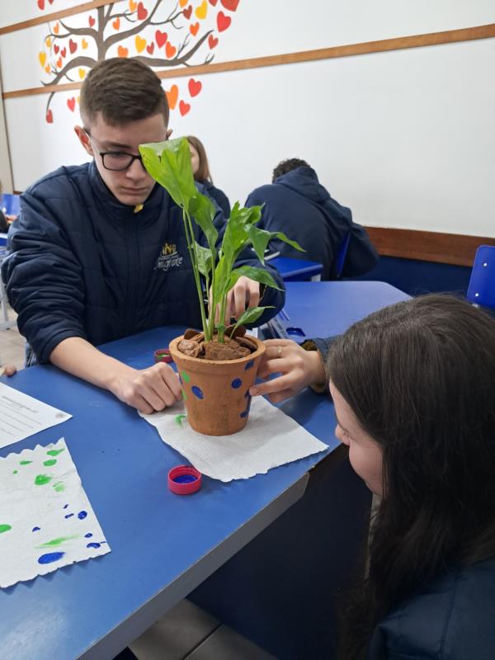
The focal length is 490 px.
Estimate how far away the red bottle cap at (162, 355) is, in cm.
107.7
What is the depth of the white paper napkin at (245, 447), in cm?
77.8
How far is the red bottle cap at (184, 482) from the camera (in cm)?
68.5
